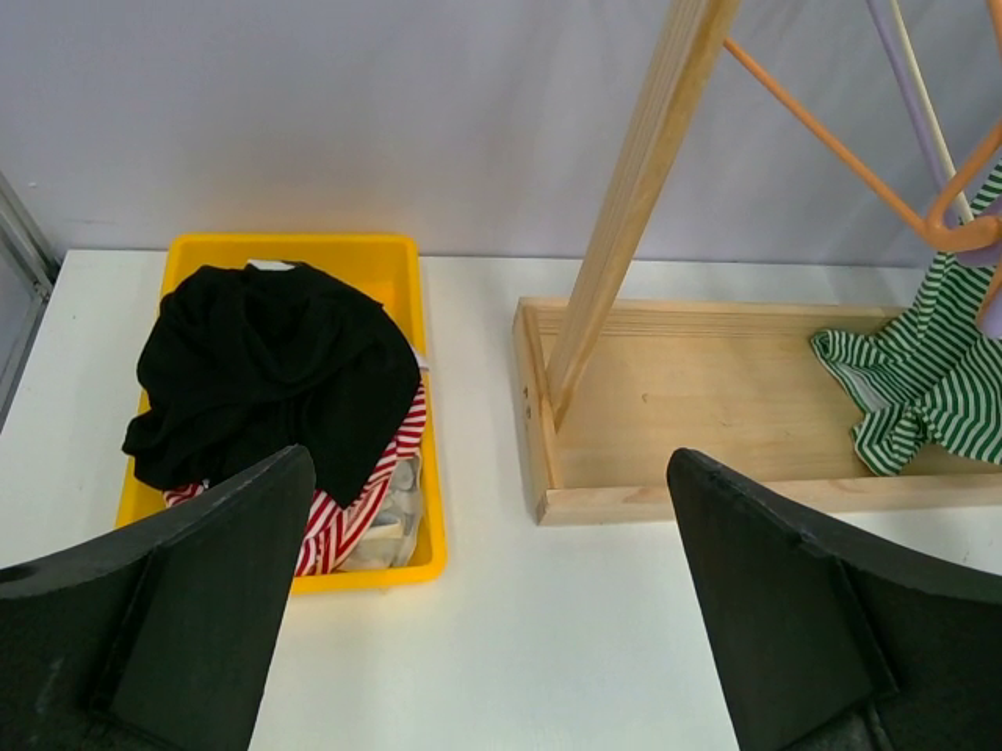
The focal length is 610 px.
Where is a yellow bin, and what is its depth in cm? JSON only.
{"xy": [378, 265], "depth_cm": 67.8}
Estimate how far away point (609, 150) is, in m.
0.634
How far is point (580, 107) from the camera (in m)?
0.586
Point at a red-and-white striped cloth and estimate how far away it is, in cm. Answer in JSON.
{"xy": [335, 528], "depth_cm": 48.6}
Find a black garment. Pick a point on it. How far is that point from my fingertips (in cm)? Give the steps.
Where the fingertips would meet: pixel (495, 460), depth ≈ 14.9 cm
Black garment: pixel (262, 360), depth ≈ 40.7 cm
Forward = object depth - fingertip depth = 40.7 - 14.9 = 25.8 cm
Right of the fingertips ≈ -15.9 cm
Down from the fingertips ≈ -3.3 cm
Total distance = sqrt(forward^2 + right^2 + down^2) = sqrt(25.8^2 + (-15.9)^2 + (-3.3)^2) = 30.5 cm
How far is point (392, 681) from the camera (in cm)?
47.9
